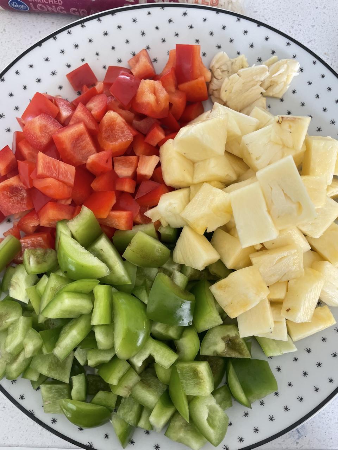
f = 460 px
real distance the red bell pepper piece at pixel (74, 144) to point (190, 26) - 113 mm
the red bell pepper piece at pixel (74, 144) depth (from camera) - 277 mm
distance from camera to the green bell pepper piece at pixel (129, 324) - 254 mm
